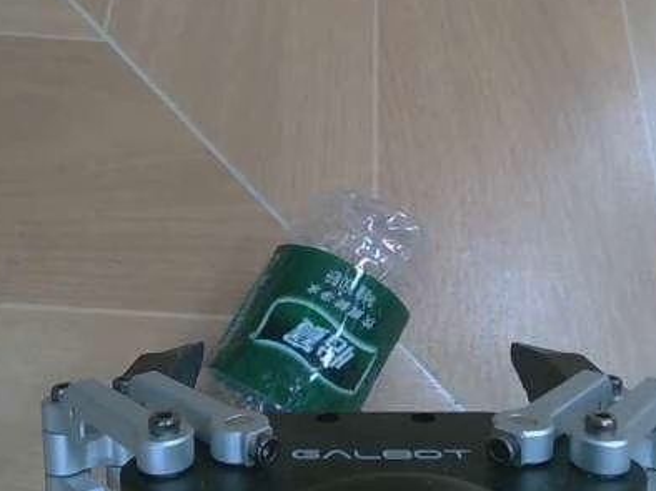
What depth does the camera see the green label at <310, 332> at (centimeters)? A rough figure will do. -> 23 cm
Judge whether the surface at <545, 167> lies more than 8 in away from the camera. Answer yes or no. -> yes
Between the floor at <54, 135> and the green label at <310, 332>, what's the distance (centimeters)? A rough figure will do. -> 17 cm
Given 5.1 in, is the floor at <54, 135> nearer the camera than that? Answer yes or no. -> no
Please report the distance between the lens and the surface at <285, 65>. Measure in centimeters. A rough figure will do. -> 33 cm
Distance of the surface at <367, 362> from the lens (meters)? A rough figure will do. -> 0.23 m
